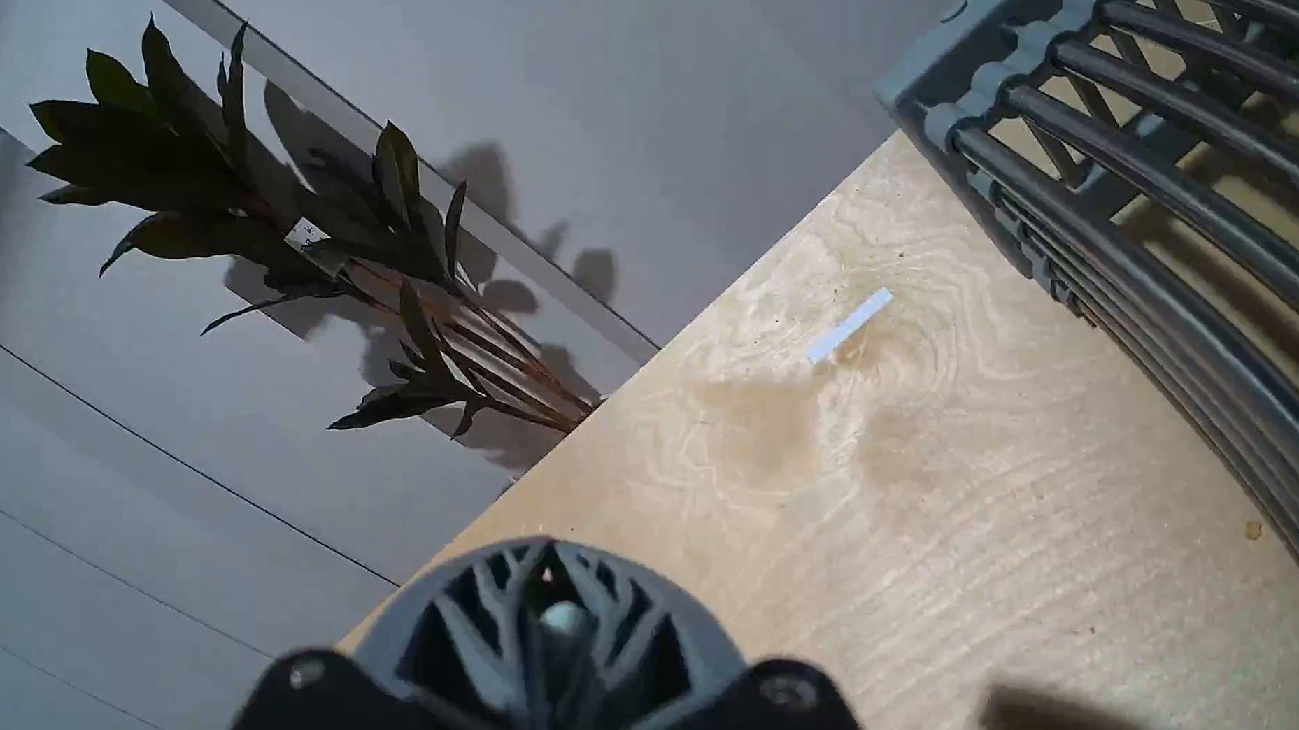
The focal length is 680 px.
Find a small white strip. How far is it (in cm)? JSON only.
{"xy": [853, 322], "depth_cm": 28.7}
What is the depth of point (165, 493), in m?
2.021
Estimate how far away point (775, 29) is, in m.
1.471
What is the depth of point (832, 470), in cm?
25.0
